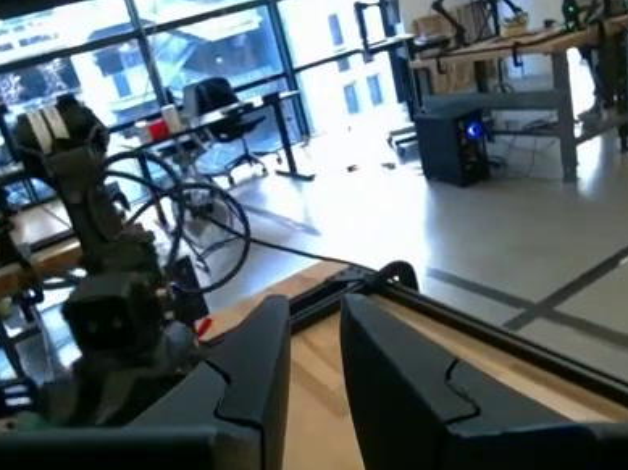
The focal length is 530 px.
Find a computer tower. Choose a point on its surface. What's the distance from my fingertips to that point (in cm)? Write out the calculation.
Where the fingertips would meet: pixel (324, 320), depth: about 10.9 cm
Computer tower: pixel (449, 133), depth: about 348.3 cm
Forward = object depth - fingertip depth = 348.3 - 10.9 = 337.4 cm
Right of the fingertips: about 115.9 cm
Down from the fingertips: about -66.5 cm
Distance = sqrt(forward^2 + right^2 + down^2) = sqrt(337.4^2 + 115.9^2 + (-66.5)^2) = 362.9 cm
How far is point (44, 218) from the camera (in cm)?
200.5
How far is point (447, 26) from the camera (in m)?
3.944
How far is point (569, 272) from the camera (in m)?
2.268
